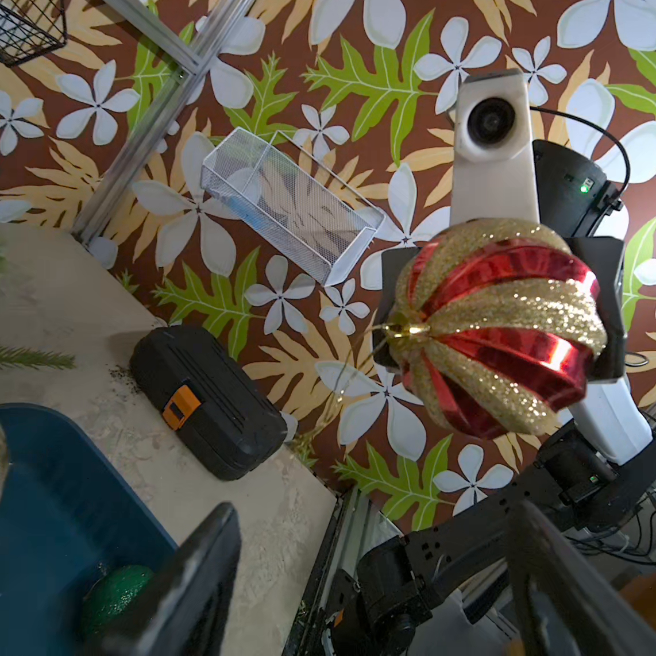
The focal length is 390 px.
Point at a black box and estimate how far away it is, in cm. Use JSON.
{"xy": [229, 424], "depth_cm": 54.7}
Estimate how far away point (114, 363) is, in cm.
57.1
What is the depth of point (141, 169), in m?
0.780
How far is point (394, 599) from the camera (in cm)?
42.6
